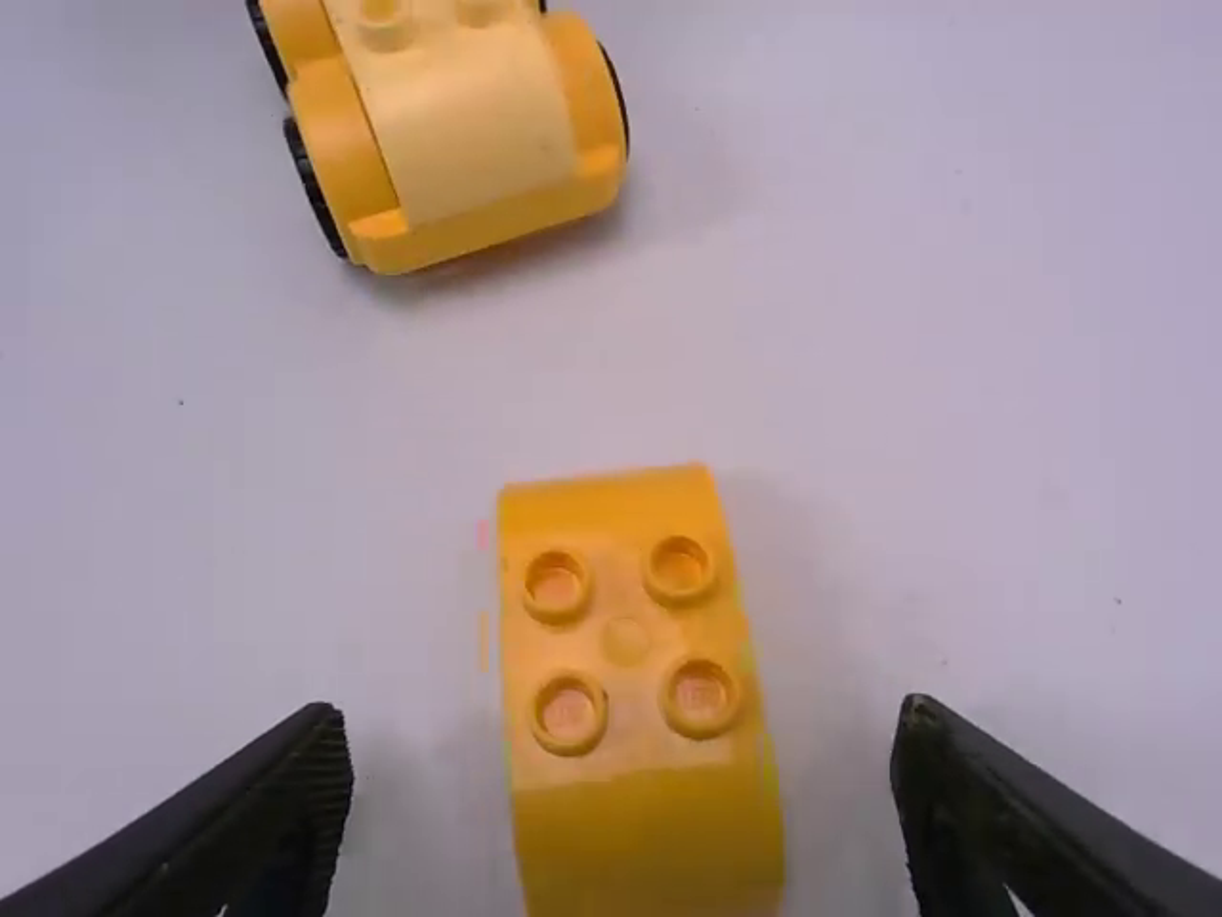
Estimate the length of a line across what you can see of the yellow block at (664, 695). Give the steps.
True size ≈ 3.0 cm
Edges: (505, 711), (758, 687)
Size in the image = sqrt((758 - 505)^2 + (711 - 687)^2) = 254 px
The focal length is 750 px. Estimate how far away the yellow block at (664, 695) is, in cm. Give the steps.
Depth = focal length * true size / size in the image = 750 * 3.0 / 254 = 8.9 cm
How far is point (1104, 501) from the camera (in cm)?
12.4
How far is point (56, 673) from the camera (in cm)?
11.3
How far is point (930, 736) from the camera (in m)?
0.084
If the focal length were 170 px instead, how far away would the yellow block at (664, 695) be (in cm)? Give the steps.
Depth = focal length * true size / size in the image = 170 * 3.0 / 254 = 2.0 cm
